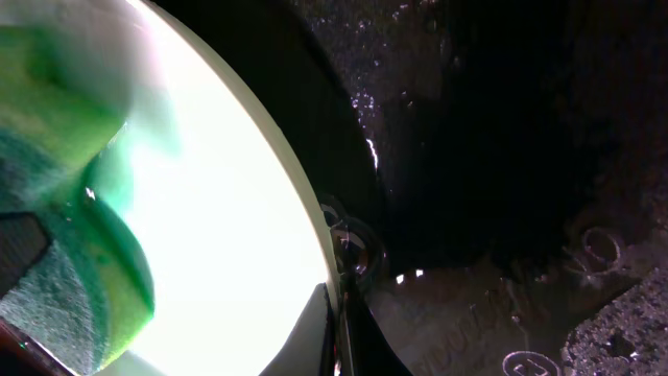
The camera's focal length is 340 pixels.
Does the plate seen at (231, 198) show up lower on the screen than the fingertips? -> No.
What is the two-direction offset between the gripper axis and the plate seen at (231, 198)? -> The sideways and vertical offset from the gripper's axis to the plate seen at (231, 198) is 3.0 cm left and 2.6 cm up.
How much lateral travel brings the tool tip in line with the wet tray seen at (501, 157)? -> Roughly 3.7 cm right for the wet tray seen at (501, 157).
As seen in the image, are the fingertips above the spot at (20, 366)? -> Yes.
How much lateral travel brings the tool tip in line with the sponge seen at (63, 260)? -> Roughly 9.8 cm left for the sponge seen at (63, 260).
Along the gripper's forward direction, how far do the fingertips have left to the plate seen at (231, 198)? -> About 1.8 cm, forward only.
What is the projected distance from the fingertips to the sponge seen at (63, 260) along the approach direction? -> 2.8 cm in the pointing direction.
